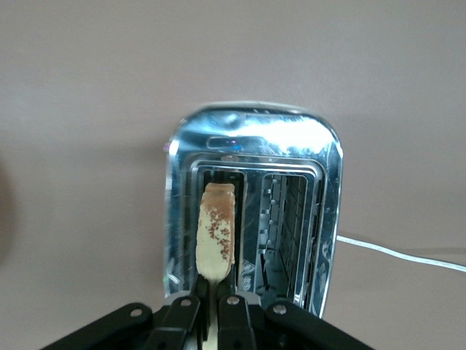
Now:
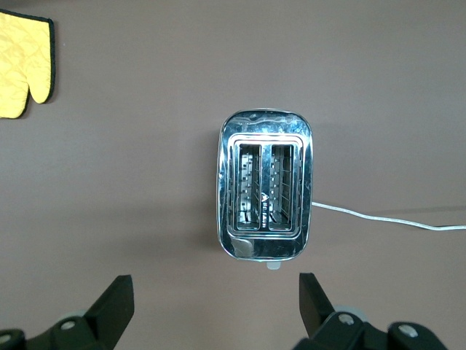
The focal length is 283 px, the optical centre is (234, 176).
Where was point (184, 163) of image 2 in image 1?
[139, 169]
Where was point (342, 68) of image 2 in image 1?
[394, 26]
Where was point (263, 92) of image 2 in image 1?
[263, 62]
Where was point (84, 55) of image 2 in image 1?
out of view
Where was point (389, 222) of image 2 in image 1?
[438, 264]
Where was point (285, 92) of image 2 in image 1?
[297, 63]
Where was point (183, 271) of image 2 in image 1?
hidden
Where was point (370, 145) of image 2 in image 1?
[424, 153]
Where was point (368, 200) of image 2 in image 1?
[409, 234]
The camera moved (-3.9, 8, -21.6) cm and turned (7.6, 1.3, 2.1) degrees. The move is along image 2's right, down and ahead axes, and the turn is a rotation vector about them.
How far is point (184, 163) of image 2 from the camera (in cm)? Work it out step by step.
Same point in image 1: (139, 169)
Lens distortion: small
Without the rotation = (139, 169) rotated by (-7.6, -1.3, -2.1) degrees = (132, 210)
Shift in x = 132 − 184 = -52 px
Pixels from centre = 132 − 234 = -102 px
Depth = (focal length × move right − pixels from centre × move ahead) / shift = (283 × (-3.9) − (-102) × (-21.6)) / (-52) = (-1103.7 − 2203.2) / (-52) = -3306.9 / (-52) = 63.6 cm
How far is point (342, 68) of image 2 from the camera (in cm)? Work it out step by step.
Same point in image 1: (394, 26)
Lens distortion: small
Without the rotation = (394, 26) rotated by (-7.6, -1.3, -2.1) degrees = (372, 67)
Shift in x = 372 − 342 = 30 px
Pixels from centre = 372 − 234 = 138 px
Depth = (focal length × move right − pixels from centre × move ahead) / shift = (283 × (-3.9) − 138 × (-21.6)) / 30 = (-1103.7 − (-2980.8)) / 30 = 1877.1 / 30 = 62.6 cm
